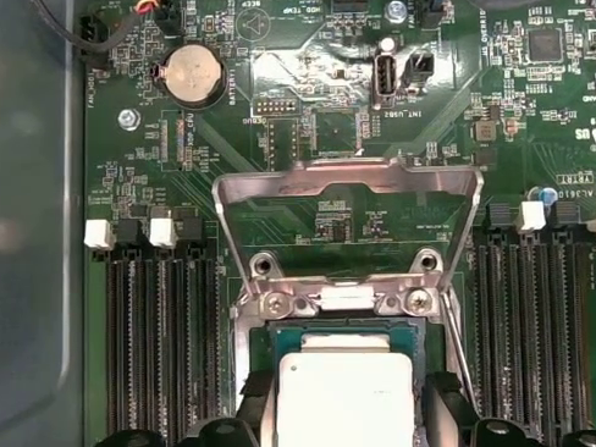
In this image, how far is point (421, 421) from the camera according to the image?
158 millimetres

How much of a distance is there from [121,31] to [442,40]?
0.11 metres

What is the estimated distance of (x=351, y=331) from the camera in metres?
0.16

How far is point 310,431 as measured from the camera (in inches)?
6.17

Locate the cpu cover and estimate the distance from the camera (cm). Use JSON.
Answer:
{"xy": [346, 182], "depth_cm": 16.6}

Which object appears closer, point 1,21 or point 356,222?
point 1,21

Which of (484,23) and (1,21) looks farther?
(484,23)

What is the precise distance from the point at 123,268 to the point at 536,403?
0.14m

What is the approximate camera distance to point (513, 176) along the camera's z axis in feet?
0.53

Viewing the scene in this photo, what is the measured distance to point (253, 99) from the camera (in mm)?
168

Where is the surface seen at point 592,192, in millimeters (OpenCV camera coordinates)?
(101, -11, 160)

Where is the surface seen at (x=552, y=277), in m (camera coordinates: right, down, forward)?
(0.084, 0.018, 0.156)

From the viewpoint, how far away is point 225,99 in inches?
6.66

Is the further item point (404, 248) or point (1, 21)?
point (404, 248)

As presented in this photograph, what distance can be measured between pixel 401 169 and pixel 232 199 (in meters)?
0.06

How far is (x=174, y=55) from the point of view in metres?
0.17

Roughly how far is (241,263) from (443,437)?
8.2 centimetres

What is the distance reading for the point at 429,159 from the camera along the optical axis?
0.538 ft
